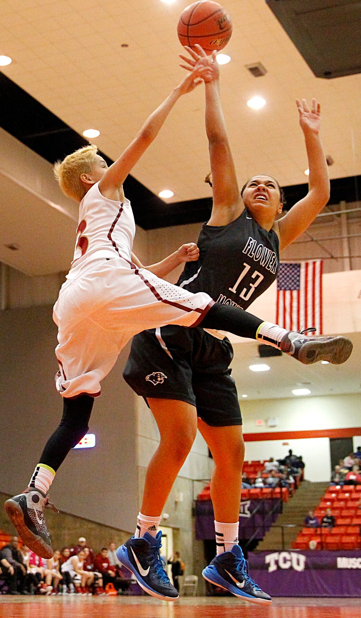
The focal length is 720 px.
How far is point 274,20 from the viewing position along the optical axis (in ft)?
34.3

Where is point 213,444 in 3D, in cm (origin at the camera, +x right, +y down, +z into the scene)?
(17, 69, 364)

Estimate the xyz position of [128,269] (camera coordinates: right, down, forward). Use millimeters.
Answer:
(-222, -170, 3066)

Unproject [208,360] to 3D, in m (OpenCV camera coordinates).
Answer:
(0.14, 0.26, 3.62)

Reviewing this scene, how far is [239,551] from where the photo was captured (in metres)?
3.68

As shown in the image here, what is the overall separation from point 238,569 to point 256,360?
14.4m

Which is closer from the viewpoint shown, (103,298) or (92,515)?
(103,298)

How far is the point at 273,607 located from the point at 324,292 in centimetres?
1099

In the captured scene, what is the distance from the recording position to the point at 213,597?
15.6 m

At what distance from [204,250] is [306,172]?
1252 centimetres

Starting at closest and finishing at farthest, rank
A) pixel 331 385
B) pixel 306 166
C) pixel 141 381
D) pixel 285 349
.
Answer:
pixel 285 349
pixel 141 381
pixel 306 166
pixel 331 385

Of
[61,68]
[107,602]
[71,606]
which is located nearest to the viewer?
[71,606]

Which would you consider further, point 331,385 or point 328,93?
point 331,385

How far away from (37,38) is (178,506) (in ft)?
41.5

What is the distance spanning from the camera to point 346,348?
2.71 metres

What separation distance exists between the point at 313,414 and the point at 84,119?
1505 cm

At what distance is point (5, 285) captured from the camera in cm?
1989

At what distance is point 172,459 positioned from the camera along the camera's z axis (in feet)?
11.2

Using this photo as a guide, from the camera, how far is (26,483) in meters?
17.6

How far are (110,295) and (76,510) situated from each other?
15449 millimetres

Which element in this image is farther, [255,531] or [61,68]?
[255,531]

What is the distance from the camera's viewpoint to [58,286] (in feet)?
62.3

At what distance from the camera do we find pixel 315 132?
3.99 meters
